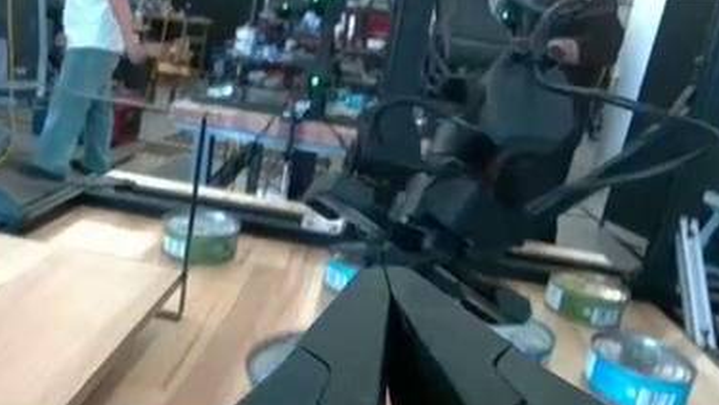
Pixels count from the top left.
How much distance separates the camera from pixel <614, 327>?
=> 68.0 cm.
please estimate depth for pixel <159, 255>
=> 66.4 cm.
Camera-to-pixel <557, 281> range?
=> 70.7 cm.
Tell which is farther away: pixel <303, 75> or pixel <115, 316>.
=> Pixel <303, 75>.
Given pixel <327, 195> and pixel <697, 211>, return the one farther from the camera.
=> Pixel <697, 211>.
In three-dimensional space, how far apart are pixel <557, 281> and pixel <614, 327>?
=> 7.5 cm.
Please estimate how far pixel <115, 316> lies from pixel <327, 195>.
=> 17.2 cm.
